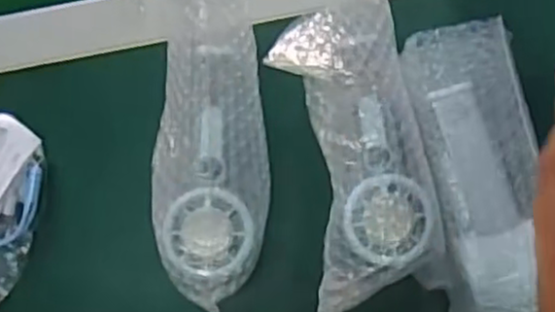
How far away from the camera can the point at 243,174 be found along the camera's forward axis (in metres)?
0.458

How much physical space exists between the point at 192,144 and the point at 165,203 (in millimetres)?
43

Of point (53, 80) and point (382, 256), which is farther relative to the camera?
point (53, 80)

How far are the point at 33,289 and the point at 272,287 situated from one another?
18.4 centimetres

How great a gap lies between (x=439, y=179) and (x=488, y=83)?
6.9cm

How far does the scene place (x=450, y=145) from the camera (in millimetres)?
451

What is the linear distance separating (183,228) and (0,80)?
18.4 cm

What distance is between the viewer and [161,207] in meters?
0.458

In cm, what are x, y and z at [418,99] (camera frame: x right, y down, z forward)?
(9.1, -3.6, 45.7)

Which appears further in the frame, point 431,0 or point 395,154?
point 431,0

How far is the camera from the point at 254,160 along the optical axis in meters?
0.464

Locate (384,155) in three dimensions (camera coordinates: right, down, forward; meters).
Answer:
(0.066, -0.001, 0.439)

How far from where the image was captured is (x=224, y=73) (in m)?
0.444

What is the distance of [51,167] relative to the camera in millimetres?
522

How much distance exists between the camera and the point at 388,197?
438 mm

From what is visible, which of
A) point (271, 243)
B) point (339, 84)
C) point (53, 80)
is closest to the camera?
point (339, 84)

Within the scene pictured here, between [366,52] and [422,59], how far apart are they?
0.037 metres

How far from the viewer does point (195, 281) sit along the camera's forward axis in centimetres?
44.3

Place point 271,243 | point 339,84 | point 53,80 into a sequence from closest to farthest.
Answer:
point 339,84 → point 53,80 → point 271,243

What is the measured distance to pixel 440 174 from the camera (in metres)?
0.453

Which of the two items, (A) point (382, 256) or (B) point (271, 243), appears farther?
(B) point (271, 243)

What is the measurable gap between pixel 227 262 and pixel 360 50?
0.157 meters

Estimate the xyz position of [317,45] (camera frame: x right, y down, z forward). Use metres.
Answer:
(0.025, -0.070, 0.449)
